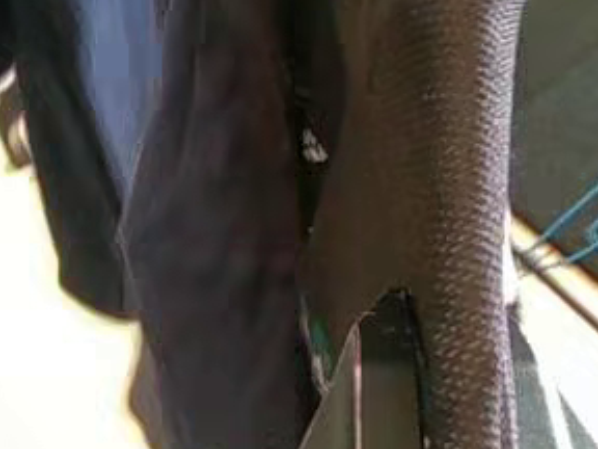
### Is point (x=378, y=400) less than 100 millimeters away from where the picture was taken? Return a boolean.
True

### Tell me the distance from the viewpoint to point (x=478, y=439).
Roughly 6.9 centimeters

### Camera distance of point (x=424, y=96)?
Roughly 8.3 centimeters

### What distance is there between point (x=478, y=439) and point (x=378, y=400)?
Roughly 0.9 centimeters

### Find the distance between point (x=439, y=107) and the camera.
Roughly 8.2 centimeters

